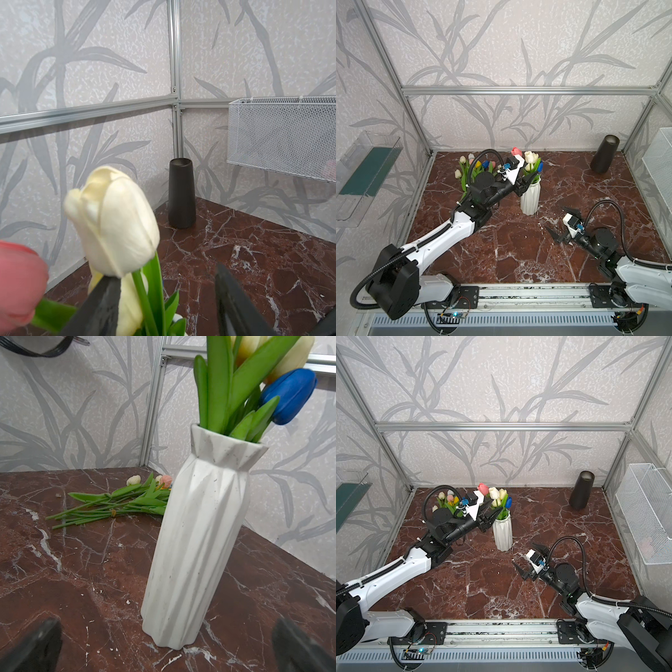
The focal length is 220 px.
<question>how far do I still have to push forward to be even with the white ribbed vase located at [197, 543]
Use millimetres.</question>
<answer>104 millimeters</answer>
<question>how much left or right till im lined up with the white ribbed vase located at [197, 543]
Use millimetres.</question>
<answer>Right by 34 millimeters</answer>
